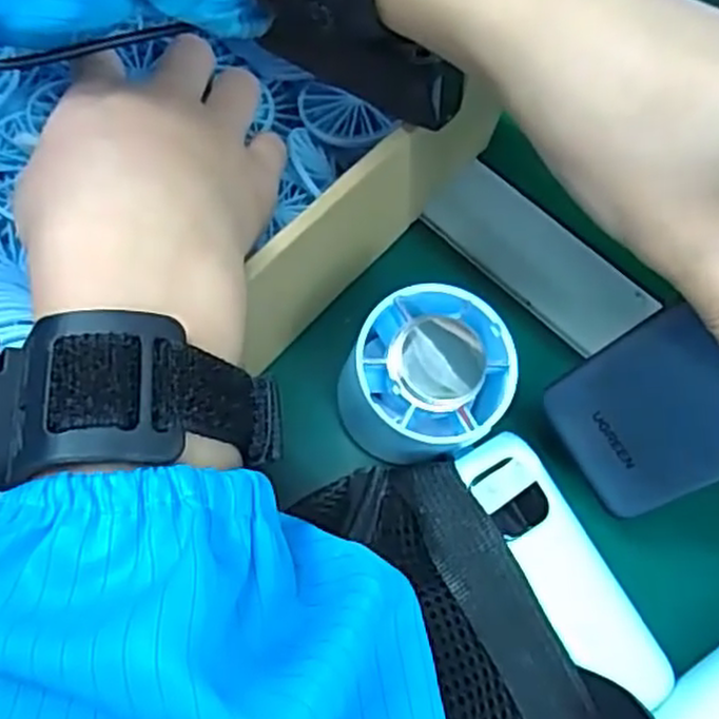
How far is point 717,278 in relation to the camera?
195 millimetres

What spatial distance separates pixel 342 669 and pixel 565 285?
0.669 feet

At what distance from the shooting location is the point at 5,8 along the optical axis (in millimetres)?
213

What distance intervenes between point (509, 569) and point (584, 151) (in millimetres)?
129

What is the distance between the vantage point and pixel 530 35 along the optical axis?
0.582ft

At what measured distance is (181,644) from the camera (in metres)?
0.13

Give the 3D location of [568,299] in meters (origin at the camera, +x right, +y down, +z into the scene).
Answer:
(0.090, -0.026, 0.324)

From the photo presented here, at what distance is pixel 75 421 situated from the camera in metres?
0.16

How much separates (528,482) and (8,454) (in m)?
0.16

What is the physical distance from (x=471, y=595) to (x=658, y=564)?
9.0 centimetres

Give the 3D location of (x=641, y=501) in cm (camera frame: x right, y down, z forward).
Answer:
(9.6, 4.7, 25.7)

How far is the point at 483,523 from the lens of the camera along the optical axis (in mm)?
244

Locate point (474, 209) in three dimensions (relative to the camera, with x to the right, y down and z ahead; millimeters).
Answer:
(54, -69, 345)

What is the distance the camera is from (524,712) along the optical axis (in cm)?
22.2

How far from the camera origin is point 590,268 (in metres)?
0.33

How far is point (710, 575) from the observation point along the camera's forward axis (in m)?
0.28
